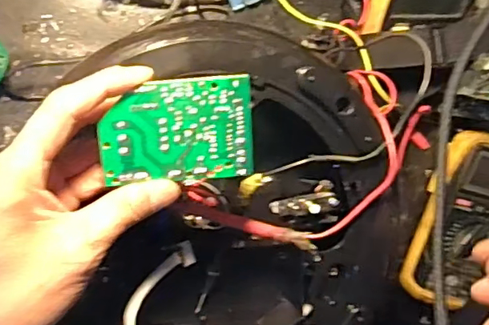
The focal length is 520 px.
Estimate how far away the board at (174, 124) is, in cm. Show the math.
Edge pixels: (96, 130), (252, 130)
True size: about 8.4 cm
Apparent size = 252 - 96 = 156 px
Depth = focal length * true size / apparent size = 520 * 8.4 / 156 = 28.0 cm
